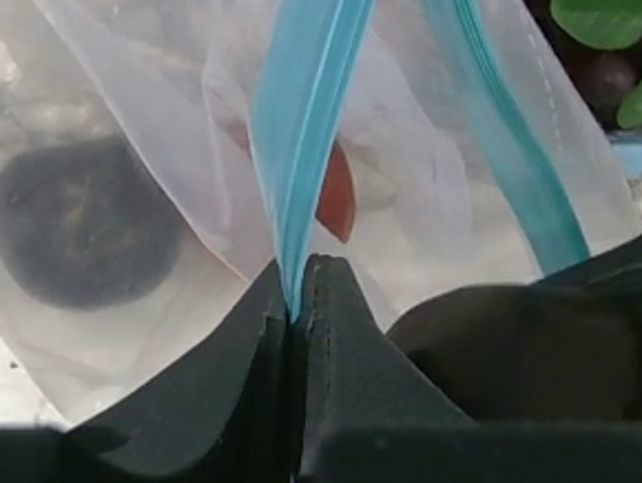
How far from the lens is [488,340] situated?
151 mm

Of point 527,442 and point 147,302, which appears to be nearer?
point 527,442

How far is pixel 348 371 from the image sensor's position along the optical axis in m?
0.094

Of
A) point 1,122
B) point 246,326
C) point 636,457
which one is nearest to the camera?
point 636,457

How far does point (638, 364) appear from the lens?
0.497 feet

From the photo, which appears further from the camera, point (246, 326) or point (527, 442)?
point (246, 326)

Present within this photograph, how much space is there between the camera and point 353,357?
0.098 m

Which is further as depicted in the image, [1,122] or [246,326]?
[1,122]

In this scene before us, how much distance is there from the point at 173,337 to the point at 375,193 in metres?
0.097

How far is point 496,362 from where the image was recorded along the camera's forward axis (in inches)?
5.75

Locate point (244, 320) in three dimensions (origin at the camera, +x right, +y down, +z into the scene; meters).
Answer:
(-0.009, 0.010, 0.111)

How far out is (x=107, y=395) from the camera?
348 mm

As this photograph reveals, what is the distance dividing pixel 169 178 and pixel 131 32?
57 mm

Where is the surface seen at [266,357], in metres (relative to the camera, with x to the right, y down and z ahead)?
(-0.006, 0.013, 0.099)

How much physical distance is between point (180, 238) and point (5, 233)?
64mm

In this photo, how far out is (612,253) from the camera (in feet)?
0.546

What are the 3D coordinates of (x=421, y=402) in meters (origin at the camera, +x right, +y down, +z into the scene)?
(0.010, 0.015, 0.086)

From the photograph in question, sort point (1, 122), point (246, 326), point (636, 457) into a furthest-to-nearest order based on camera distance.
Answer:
point (1, 122)
point (246, 326)
point (636, 457)

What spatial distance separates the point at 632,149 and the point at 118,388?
0.213 m

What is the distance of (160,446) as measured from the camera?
73mm

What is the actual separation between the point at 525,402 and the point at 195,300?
221 millimetres

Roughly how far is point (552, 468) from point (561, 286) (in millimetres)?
139

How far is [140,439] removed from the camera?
7.5 cm
